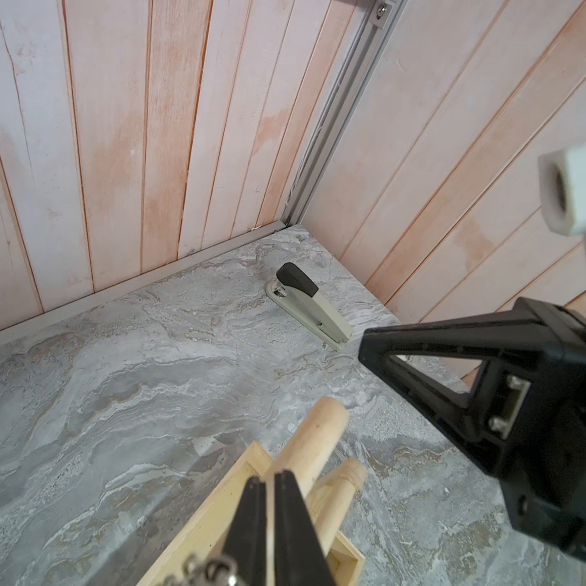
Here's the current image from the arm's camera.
Q: The stapler less wide than 2 cm?
A: Yes
B: No
A: B
Q: Next: overall length of the stapler.
A: 3.8 cm
B: 14.0 cm
C: 7.3 cm
D: 26.6 cm
A: B
Q: Distance of the stapler from the lens?
A: 33.1 cm
B: 109.5 cm
C: 49.4 cm
D: 73.5 cm
A: C
